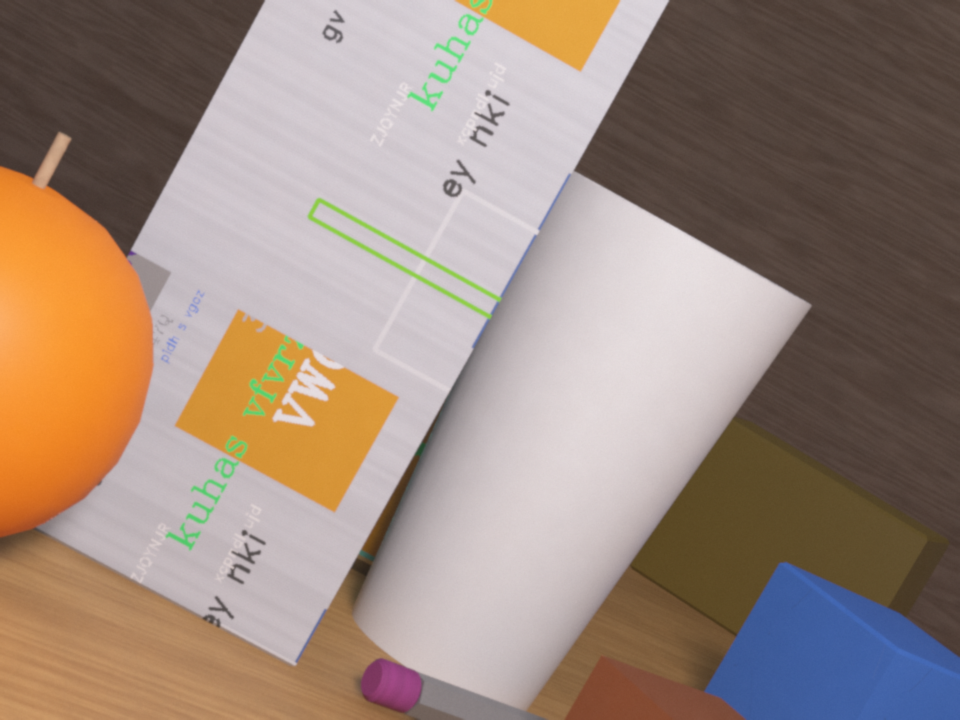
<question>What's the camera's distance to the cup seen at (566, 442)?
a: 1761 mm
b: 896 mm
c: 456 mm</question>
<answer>c</answer>
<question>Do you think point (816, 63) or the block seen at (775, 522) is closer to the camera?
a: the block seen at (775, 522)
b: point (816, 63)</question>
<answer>a</answer>
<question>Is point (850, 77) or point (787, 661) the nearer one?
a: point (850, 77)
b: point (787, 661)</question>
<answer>b</answer>
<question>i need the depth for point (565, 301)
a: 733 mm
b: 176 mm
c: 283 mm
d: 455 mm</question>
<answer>d</answer>
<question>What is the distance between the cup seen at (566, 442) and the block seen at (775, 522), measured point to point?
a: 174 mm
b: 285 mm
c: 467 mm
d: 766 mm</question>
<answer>b</answer>
